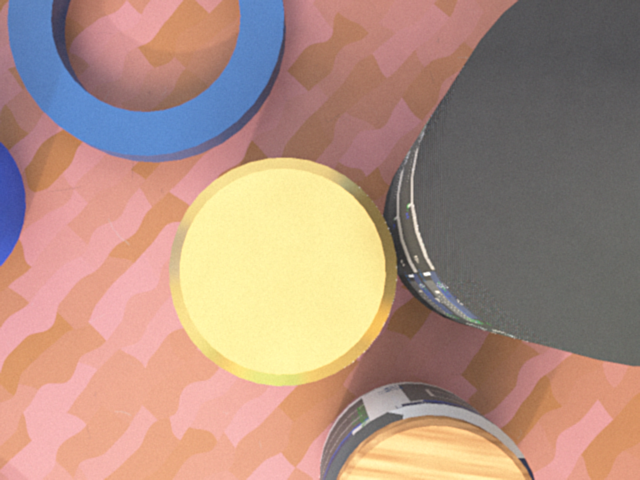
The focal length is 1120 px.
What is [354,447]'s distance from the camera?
371 millimetres

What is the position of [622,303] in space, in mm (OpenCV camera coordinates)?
(58, 12, 214)

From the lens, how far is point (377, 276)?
358mm

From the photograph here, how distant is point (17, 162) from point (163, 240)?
70mm

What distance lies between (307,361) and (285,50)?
6.53 inches

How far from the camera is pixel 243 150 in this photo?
18.53 inches

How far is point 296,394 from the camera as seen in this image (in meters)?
0.466

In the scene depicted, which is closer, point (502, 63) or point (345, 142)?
point (502, 63)

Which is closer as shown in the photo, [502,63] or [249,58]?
[502,63]

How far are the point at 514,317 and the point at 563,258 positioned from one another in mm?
31

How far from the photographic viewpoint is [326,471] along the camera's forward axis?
38.3 centimetres

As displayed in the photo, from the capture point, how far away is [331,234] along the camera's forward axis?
1.178ft

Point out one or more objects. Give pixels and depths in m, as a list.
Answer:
- can [283,271]: 0.359 m

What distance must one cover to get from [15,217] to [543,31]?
0.291m

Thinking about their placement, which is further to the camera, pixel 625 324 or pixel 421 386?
pixel 421 386

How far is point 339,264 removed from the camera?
0.359 m

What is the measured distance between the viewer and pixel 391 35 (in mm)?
473

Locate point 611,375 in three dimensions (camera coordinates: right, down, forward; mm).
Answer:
(122, 56, 467)
